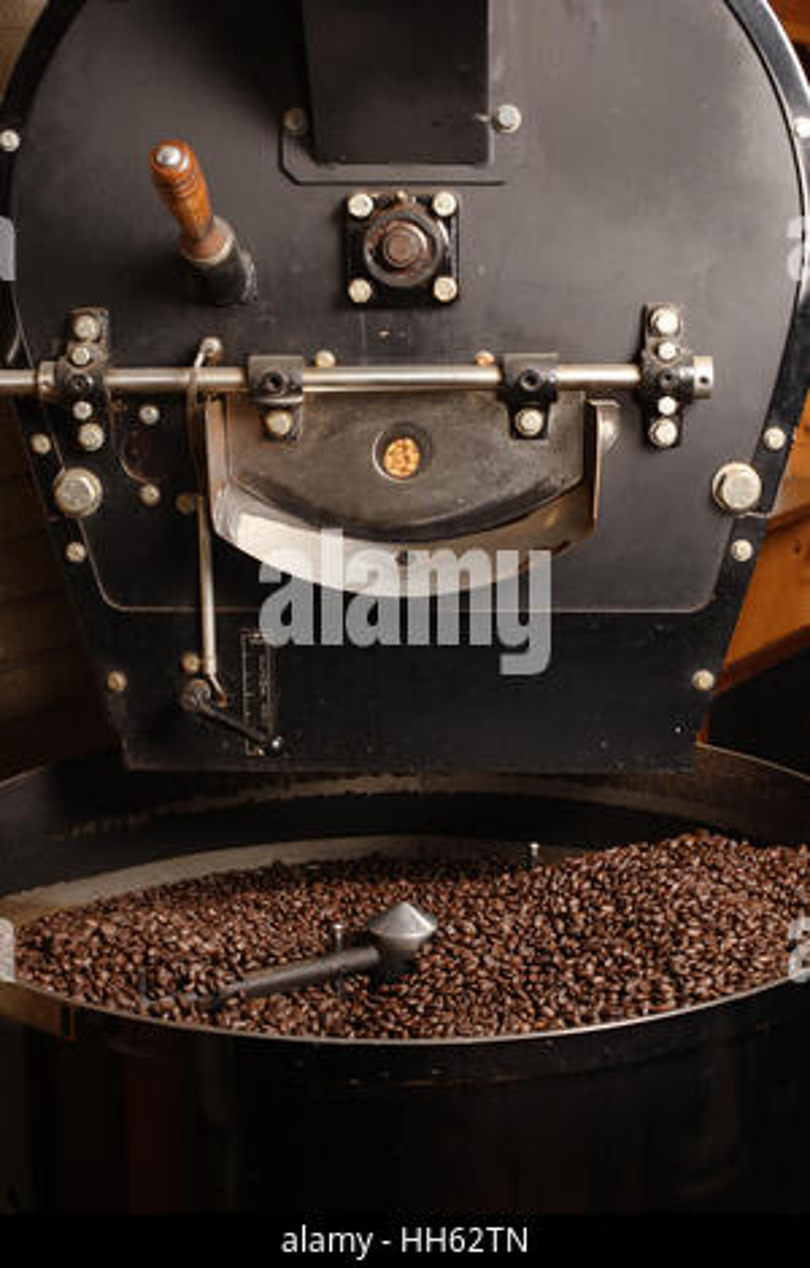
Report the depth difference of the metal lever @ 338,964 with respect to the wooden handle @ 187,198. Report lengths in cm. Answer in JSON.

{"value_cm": 30}

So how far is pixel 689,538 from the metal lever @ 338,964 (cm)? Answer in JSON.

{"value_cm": 55}

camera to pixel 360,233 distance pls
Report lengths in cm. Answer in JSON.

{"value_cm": 207}

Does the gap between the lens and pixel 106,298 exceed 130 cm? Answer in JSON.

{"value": true}

